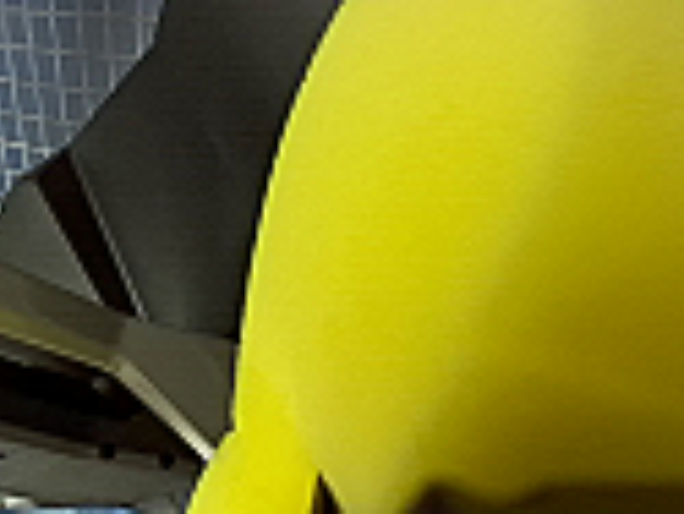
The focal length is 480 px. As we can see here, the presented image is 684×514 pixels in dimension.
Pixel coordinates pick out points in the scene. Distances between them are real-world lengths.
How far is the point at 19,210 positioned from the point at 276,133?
30.1 centimetres

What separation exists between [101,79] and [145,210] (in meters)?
0.397

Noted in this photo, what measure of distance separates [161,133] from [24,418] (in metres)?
0.255

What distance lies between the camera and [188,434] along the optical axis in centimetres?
24.2

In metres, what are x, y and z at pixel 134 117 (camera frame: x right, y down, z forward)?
(-0.181, -0.122, 0.399)

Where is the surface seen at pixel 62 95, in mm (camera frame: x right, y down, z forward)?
(-442, -257, 713)

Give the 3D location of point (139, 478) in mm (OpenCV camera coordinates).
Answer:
(-109, 120, 246)

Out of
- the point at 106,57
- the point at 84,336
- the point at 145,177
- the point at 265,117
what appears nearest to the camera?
the point at 84,336

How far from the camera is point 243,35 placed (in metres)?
0.298

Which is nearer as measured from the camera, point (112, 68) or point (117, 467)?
point (117, 467)

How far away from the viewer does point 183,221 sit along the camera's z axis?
0.388m

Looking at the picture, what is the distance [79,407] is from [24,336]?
0.056 meters

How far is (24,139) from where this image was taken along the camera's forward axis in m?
0.772

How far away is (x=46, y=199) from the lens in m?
0.420

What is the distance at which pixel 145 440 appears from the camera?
0.239 m

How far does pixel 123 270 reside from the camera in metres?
0.428

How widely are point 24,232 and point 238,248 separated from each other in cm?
24.0

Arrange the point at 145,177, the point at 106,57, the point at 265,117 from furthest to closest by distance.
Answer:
the point at 106,57, the point at 145,177, the point at 265,117

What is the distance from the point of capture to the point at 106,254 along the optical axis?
431 mm

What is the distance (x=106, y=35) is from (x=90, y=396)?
1.949 ft

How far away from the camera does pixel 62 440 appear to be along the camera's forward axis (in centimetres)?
21.3

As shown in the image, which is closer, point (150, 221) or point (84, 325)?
point (84, 325)

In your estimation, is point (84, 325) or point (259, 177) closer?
point (84, 325)
